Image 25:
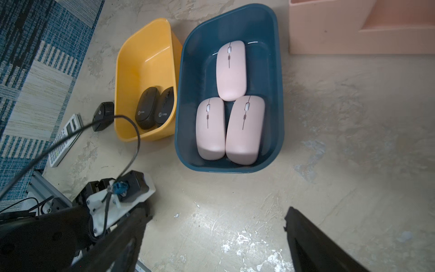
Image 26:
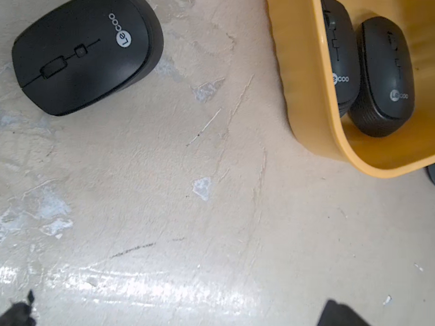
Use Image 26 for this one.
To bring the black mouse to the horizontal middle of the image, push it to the left.
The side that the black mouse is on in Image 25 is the left.
